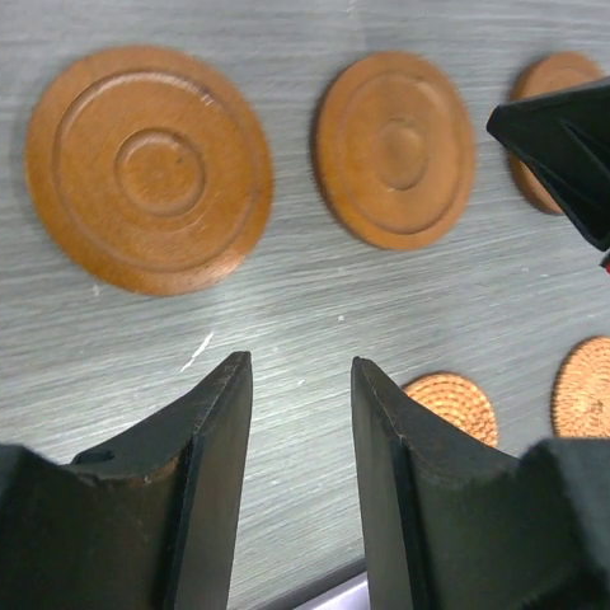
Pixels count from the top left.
1. tcp to the woven tan coaster at (451, 397) along the approach axis, how far
(in centimeters) No need to be exact.
8
2. State whether the woven tan coaster at (451, 397) appears left or right of the gripper.
right
